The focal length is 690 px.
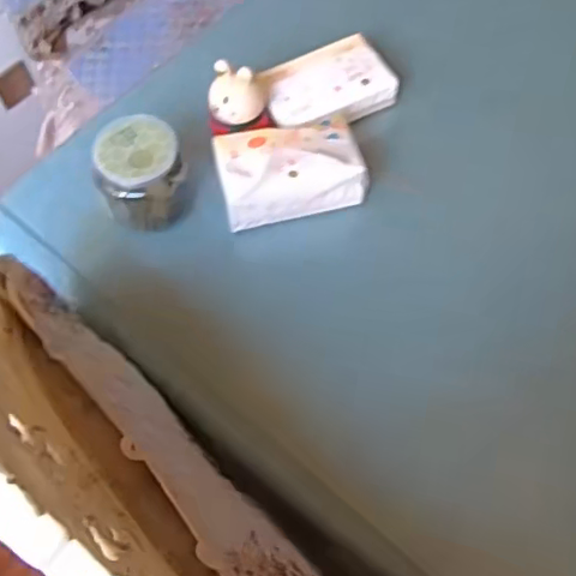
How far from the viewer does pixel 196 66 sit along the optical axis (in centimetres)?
93.0

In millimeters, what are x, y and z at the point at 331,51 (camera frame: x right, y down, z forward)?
(54, -292, 847)

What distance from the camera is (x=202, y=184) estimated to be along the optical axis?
2.696ft

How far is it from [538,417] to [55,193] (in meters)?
0.653

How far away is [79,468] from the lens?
0.514m

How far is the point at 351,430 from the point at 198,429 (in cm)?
30.6

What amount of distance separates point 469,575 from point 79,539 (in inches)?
24.71

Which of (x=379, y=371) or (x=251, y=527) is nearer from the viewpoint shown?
(x=251, y=527)

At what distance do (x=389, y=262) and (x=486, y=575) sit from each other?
416 mm

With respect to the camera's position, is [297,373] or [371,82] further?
[297,373]

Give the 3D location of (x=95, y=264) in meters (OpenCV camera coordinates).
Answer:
(-0.217, -0.026, 0.775)

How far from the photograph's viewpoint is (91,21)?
4.641 feet

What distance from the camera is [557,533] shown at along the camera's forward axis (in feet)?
2.693

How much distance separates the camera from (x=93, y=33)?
139.3cm

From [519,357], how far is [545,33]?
0.399 metres

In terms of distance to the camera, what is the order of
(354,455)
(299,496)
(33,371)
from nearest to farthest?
1. (33,371)
2. (299,496)
3. (354,455)

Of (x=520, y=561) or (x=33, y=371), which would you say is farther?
(x=520, y=561)

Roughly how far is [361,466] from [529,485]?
0.711 feet

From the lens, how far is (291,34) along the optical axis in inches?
37.84

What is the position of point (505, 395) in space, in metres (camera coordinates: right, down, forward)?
(0.280, 0.138, 0.879)

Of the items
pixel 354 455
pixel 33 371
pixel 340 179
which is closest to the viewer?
pixel 33 371

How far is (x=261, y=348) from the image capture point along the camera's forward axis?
3.071ft

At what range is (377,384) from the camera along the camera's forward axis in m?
0.942
